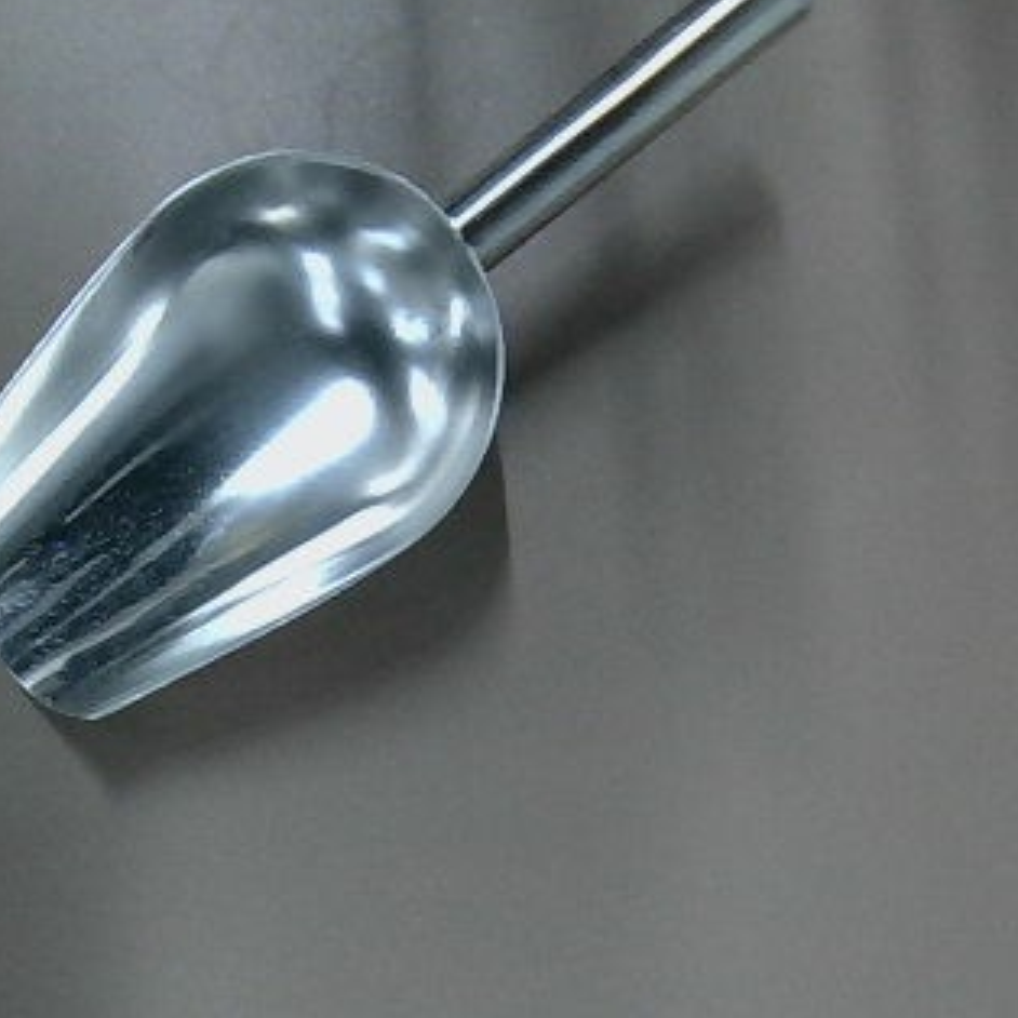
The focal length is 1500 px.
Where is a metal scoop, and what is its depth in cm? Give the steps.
Location: (254, 406)
Edges: (246, 160), (494, 408)
Size in the image = sqrt((494 - 246)^2 + (408 - 160)^2) = 351 px
Physical size ≈ 7.9 cm
Depth = focal length * physical size / size in the image = 1500 * 7.9 / 351 = 33.8 cm
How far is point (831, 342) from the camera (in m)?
0.371
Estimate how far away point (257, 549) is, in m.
0.345
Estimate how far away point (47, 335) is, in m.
0.348
